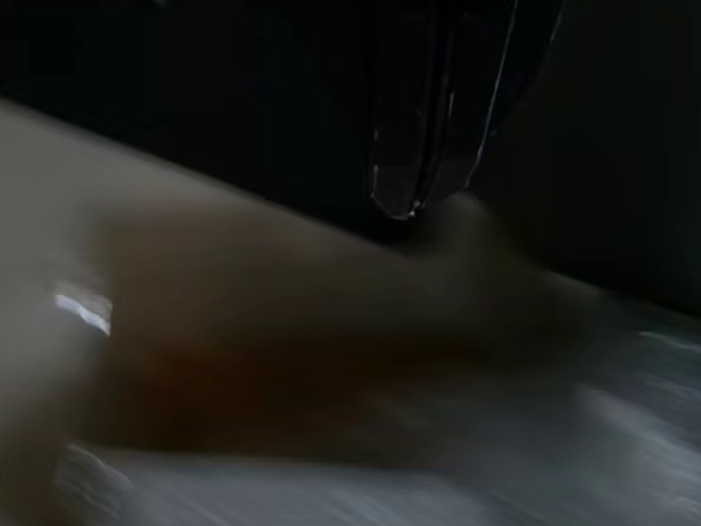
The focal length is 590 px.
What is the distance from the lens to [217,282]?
28.95 inches

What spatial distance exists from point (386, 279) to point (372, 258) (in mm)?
34

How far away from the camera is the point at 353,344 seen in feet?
2.588

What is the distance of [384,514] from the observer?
0.331 meters

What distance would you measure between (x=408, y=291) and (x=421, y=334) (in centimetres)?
6.6

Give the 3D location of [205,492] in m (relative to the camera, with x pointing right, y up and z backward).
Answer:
(-0.081, -0.128, -0.321)

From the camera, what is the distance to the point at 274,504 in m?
0.324

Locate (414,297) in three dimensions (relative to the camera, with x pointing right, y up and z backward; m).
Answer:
(0.088, -0.047, -0.797)

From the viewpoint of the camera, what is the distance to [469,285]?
81.7cm

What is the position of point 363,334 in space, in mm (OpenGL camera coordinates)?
(19, -97, -789)

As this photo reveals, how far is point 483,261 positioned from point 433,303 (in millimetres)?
94

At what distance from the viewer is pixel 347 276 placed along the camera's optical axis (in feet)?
2.540

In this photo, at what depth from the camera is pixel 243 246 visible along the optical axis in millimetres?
736

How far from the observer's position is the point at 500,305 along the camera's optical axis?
842mm

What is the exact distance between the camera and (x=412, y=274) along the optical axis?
2.608ft

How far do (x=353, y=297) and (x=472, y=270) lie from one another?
17.4 centimetres
